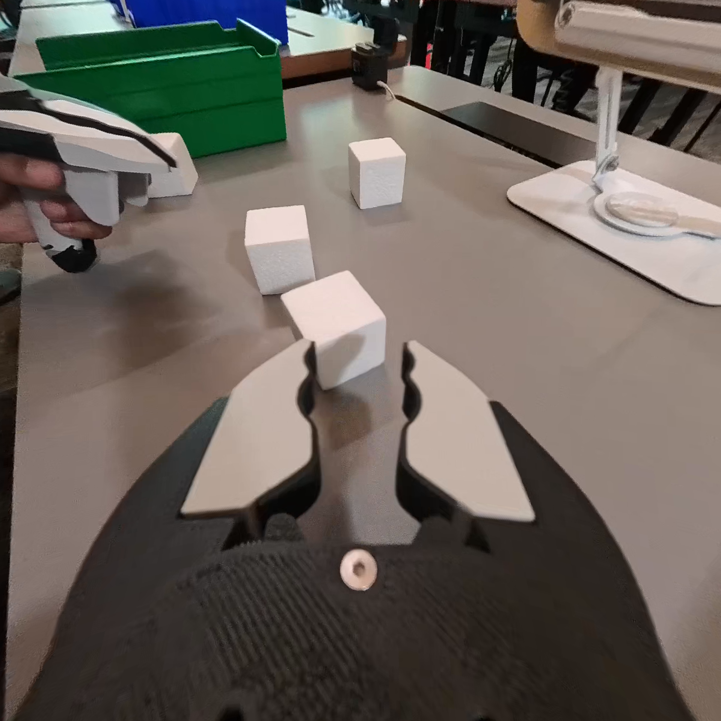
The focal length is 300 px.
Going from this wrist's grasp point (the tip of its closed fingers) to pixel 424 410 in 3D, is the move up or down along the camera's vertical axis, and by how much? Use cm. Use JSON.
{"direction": "down", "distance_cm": 2.2}

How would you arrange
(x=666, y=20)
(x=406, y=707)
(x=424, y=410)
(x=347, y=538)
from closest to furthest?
(x=406, y=707), (x=424, y=410), (x=347, y=538), (x=666, y=20)

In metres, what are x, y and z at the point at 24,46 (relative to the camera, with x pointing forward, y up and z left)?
(0.691, 0.718, 0.767)

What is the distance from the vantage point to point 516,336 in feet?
0.75

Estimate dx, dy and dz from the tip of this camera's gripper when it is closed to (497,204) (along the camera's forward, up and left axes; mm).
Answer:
(194, 168, -154)

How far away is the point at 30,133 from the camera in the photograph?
173 mm

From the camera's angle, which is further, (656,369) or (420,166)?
(420,166)

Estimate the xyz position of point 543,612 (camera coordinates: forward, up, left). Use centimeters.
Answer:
(4.6, -3.8, -2.8)

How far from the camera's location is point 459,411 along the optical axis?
9.0 centimetres

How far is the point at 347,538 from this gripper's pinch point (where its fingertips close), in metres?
0.10

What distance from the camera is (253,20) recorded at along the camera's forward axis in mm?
602

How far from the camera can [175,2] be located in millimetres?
540

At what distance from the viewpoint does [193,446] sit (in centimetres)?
7.7

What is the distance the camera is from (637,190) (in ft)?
1.10

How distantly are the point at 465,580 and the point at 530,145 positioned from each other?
21.93 inches

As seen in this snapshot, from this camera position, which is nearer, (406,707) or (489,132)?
(406,707)

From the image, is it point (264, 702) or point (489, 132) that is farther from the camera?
point (489, 132)

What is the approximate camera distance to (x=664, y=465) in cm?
17.2

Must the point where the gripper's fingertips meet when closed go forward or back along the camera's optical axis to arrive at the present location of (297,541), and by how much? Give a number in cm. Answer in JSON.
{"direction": "back", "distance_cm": 8.8}

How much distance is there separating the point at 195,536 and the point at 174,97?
498 mm

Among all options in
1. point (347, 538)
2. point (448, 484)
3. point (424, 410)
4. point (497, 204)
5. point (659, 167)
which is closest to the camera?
point (448, 484)

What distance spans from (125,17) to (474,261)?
4.498ft

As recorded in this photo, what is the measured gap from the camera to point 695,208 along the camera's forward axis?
316 millimetres

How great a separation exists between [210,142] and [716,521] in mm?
600

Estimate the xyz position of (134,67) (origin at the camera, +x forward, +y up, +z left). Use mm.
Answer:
(327, 317, 245)

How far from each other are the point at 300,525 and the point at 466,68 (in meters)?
3.63

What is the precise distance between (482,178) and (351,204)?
6.73 inches
